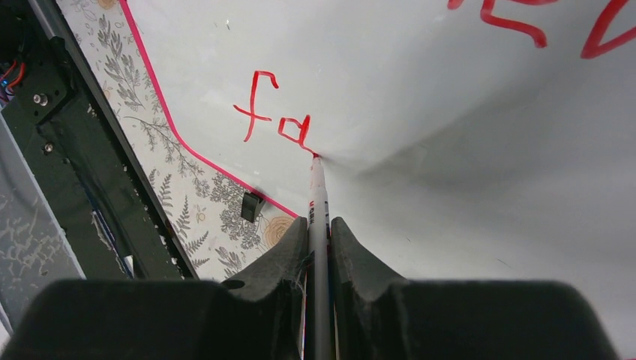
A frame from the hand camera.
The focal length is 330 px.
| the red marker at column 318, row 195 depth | 0.157 meters |
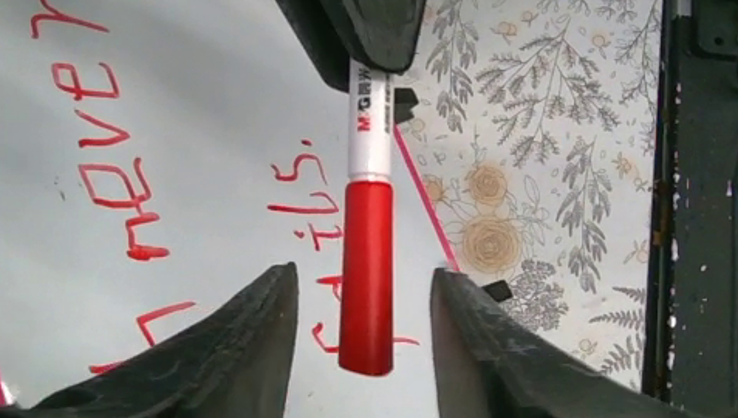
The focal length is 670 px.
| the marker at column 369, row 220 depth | 0.145 meters |
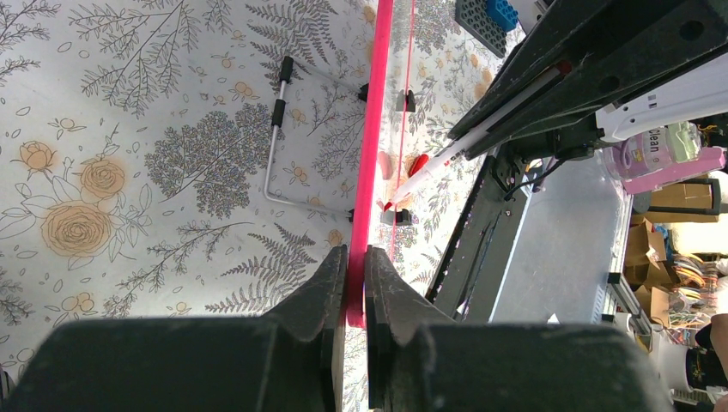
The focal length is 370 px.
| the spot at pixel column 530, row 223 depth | 0.662 meters |
